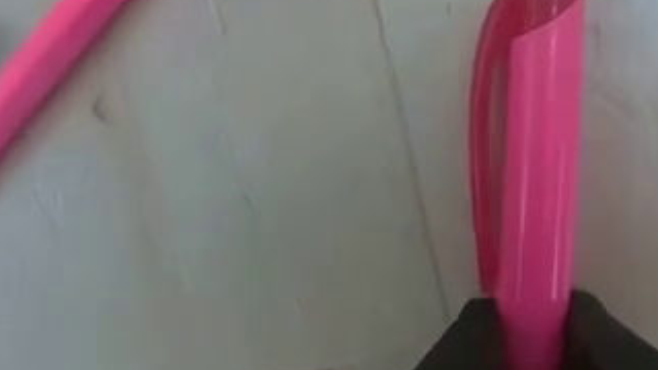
the depth at the point at x=208, y=299 (millimetres)? Roughly is fine. -> approximately 109 mm
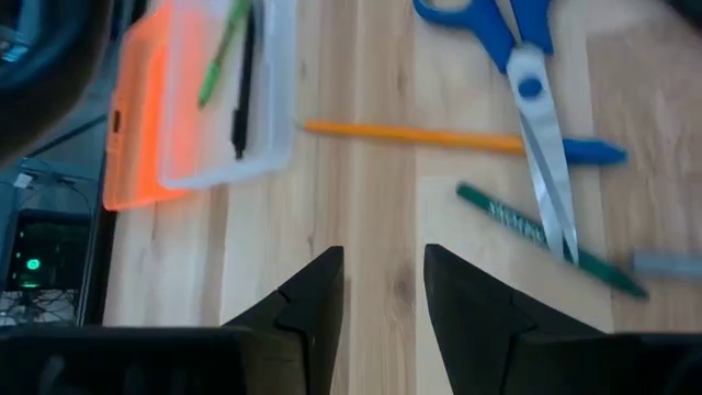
the depth at the point at x=547, y=23 (millimetres)? Roughly is fine. -> approximately 175 mm
